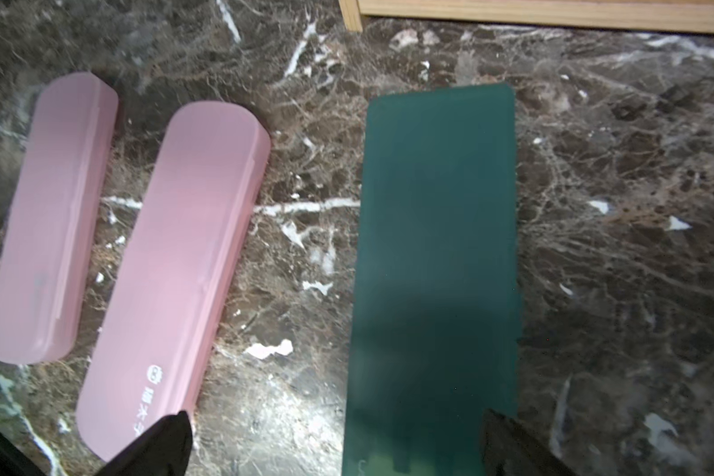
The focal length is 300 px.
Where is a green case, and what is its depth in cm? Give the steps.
Position in the image: (438, 298)
Edge pixels: (354, 295), (519, 306)
Apparent size = sqrt((519 - 354)^2 + (306 - 295)^2) = 165 px
True size: about 6.8 cm
Distance = focal length * true size / apparent size = 300 * 6.8 / 165 = 12.4 cm
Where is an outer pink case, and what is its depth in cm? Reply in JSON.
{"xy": [151, 352], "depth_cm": 18.3}
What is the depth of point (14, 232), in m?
0.238
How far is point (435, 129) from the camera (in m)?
0.145
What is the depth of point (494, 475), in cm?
8.6
